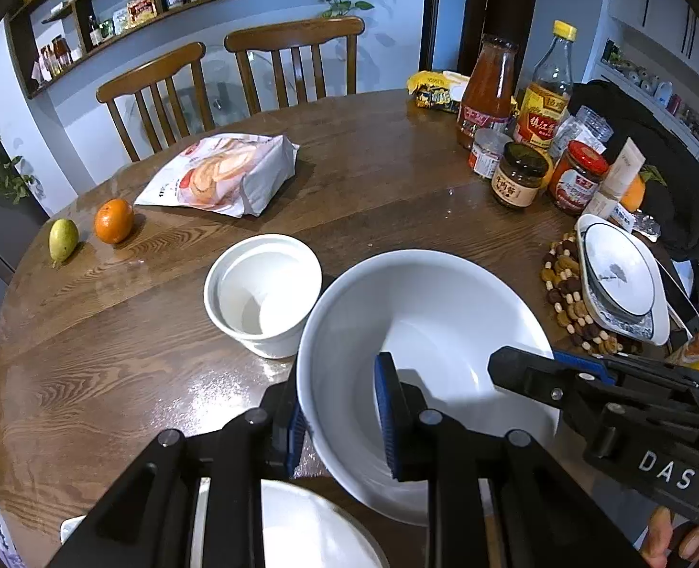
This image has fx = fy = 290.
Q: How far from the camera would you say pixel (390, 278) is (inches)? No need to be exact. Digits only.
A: 5
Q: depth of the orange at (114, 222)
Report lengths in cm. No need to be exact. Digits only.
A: 28
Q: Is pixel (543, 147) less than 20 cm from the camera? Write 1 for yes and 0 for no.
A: 0
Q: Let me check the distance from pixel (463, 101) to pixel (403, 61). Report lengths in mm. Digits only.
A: 1180
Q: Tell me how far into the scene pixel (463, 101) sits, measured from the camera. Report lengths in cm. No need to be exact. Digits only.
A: 33
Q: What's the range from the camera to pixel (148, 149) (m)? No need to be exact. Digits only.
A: 0.98
